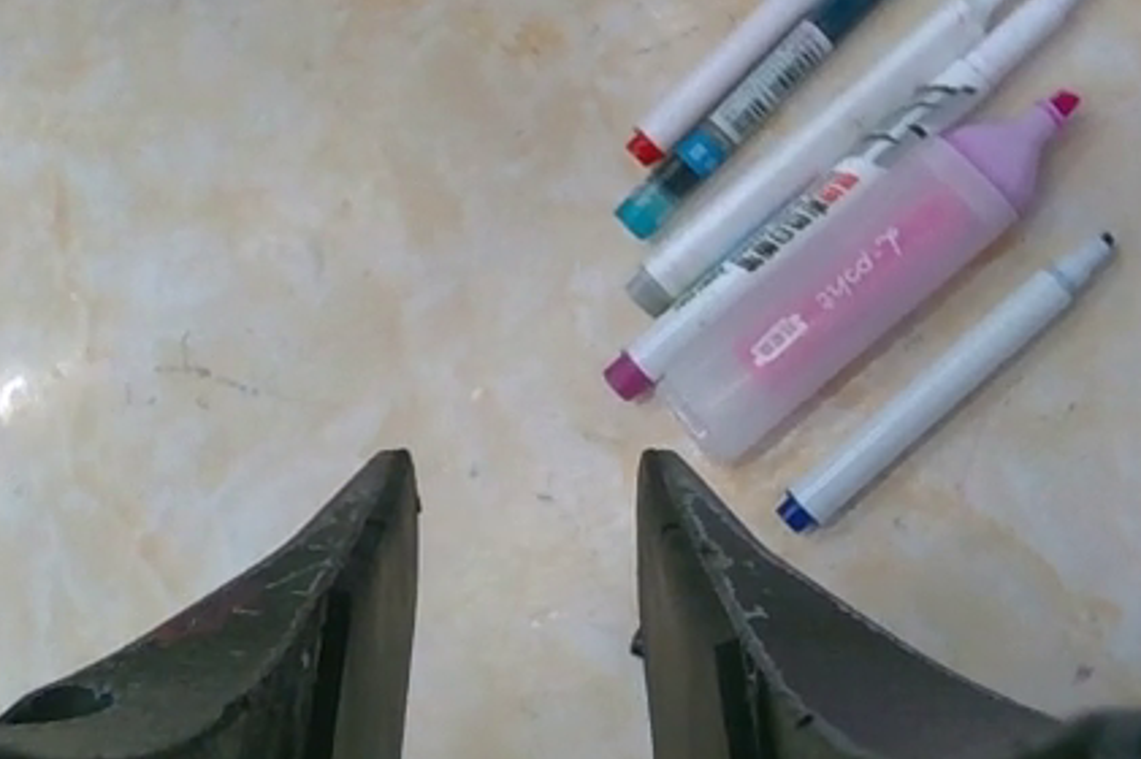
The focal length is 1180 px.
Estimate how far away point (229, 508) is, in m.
0.291
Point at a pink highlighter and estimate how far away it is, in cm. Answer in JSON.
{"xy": [936, 207], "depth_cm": 23.3}
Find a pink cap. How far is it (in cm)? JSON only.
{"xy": [627, 375], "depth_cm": 25.4}
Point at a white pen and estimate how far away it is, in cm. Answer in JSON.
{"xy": [817, 497], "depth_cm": 23.5}
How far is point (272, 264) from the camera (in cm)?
30.0
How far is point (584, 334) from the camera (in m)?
0.268
